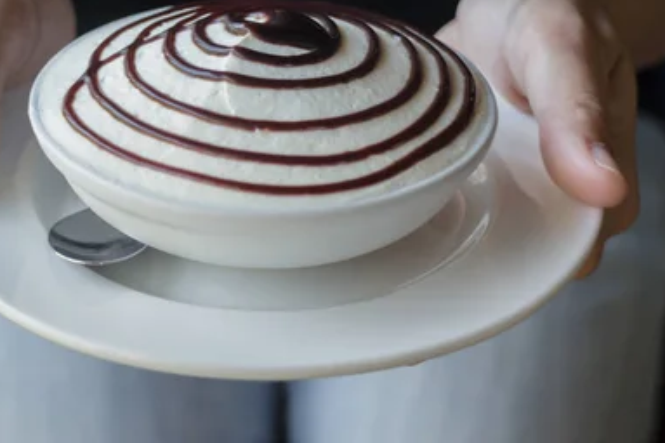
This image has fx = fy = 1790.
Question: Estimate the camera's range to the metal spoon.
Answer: 55 cm

